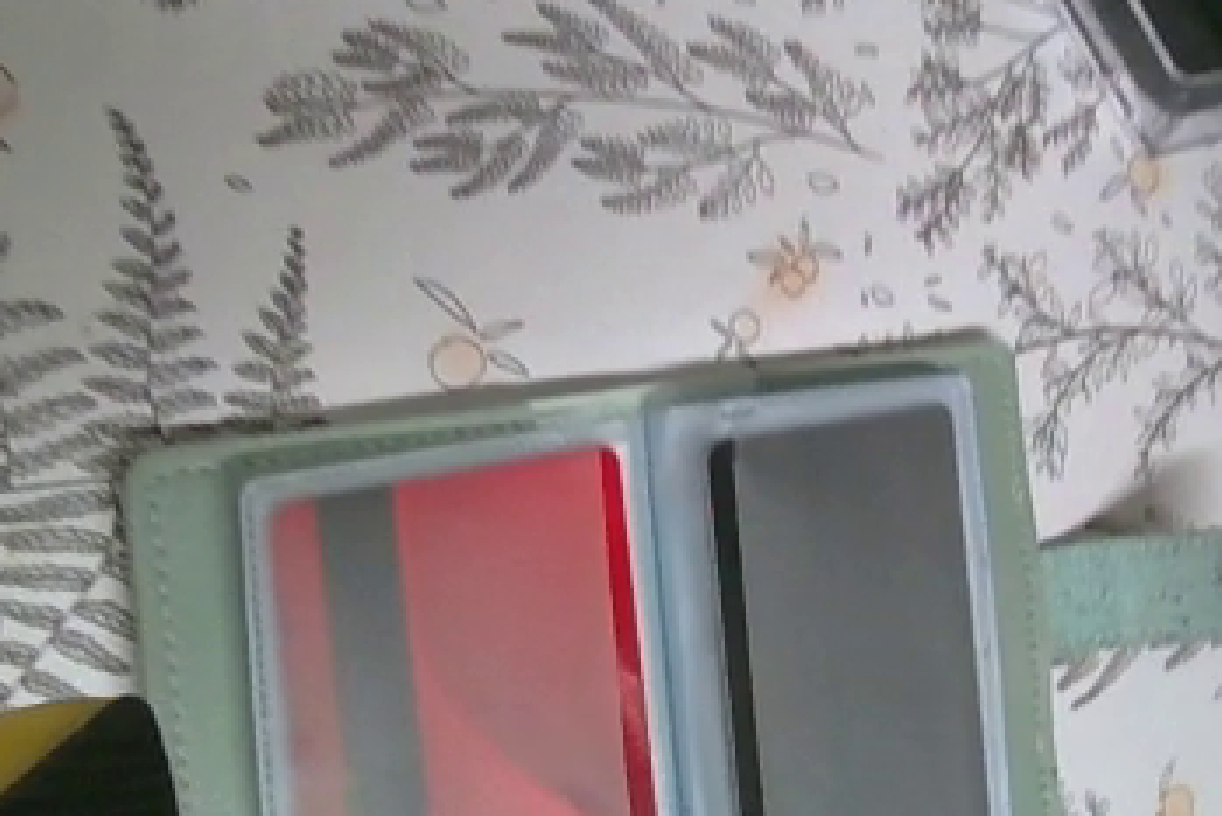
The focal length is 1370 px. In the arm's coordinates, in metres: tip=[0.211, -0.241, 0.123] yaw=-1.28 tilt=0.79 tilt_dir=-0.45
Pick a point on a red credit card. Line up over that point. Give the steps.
Red credit card: pixel (477, 747)
Going straight down, the gripper lands at: (274, 594)
Error right in the image ~ 0.029 m
Error up in the image ~ -0.024 m
Image right, in the arm's axes = (cos(yaw), sin(yaw)) = (cos(-1.28), sin(-1.28)) = (0.287, -0.958)
Image up, in the arm's axes = (-sin(yaw), cos(yaw)) = (0.958, 0.287)
Move = error right * image right + error up * image up = 0.029 * (0.287, -0.958) + (-0.024) * (0.958, 0.287) = (-0.015, -0.035) m
New position = tip + move = (0.211, -0.241) + (-0.015, -0.035) = (0.196, -0.276) m
Distance to move = sqrt((-0.015)**2 + (-0.035)**2) = 0.038 m
Lined up already (within 0.02 m)? 0.038 >= 0.02, so no
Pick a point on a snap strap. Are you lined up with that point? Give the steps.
Snap strap: pixel (1178, 583)
Going straight down, the gripper lands at: (274, 594)
Error right in the image ~ 0.156 m
Error up in the image ~ -0.010 m
Image right, in the arm's axes = (cos(yaw), sin(yaw)) = (cos(-1.28), sin(-1.28)) = (0.287, -0.958)
Image up, in the arm's axes = (-sin(yaw), cos(yaw)) = (0.958, 0.287)
Move = error right * image right + error up * image up = 0.156 * (0.287, -0.958) + (-0.010) * (0.958, 0.287) = (0.035, -0.152) m
New position = tip + move = (0.211, -0.241) + (0.035, -0.152) = (0.246, -0.393) m
Distance to move = sqrt(0.035**2 + (-0.152)**2) = 0.156 m
Lined up (within 0.02 m)? 0.156 >= 0.02, so no
